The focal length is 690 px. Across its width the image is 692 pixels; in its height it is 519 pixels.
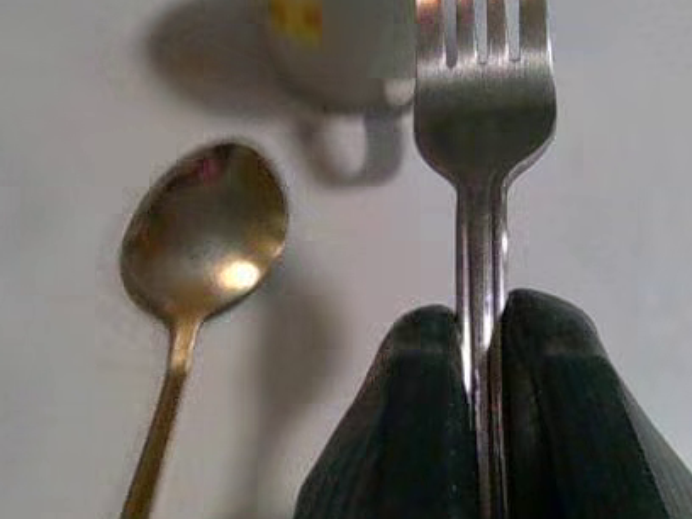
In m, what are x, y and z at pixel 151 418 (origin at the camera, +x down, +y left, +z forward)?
(0.037, 0.045, 0.167)

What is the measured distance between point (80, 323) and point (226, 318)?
0.119 feet

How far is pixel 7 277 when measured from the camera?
0.194 metres

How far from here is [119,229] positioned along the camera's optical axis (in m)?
0.203

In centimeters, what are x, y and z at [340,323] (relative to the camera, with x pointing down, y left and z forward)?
(1.7, 0.1, 18.4)

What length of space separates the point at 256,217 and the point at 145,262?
1.28 inches

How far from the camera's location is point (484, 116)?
11.8cm

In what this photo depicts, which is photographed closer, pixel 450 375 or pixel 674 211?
pixel 450 375

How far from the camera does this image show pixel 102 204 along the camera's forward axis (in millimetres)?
209

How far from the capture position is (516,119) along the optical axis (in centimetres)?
11.7

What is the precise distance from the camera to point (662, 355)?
7.23 inches

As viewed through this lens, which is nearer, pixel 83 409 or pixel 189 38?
pixel 83 409

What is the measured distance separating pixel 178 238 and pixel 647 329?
0.134m

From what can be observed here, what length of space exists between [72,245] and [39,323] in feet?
0.083

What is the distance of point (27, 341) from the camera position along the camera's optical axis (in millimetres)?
181

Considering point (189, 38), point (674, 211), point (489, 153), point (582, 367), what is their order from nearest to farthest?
point (582, 367) → point (489, 153) → point (674, 211) → point (189, 38)

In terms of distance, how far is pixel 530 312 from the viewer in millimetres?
84

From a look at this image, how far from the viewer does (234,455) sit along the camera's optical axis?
0.161 metres

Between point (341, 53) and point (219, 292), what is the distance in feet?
0.284

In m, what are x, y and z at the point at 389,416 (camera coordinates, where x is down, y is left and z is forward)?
(0.016, -0.004, 0.070)

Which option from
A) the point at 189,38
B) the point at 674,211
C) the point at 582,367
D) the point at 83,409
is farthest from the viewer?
the point at 189,38

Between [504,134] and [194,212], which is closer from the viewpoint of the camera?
[504,134]

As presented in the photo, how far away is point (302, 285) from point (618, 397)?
0.129 metres
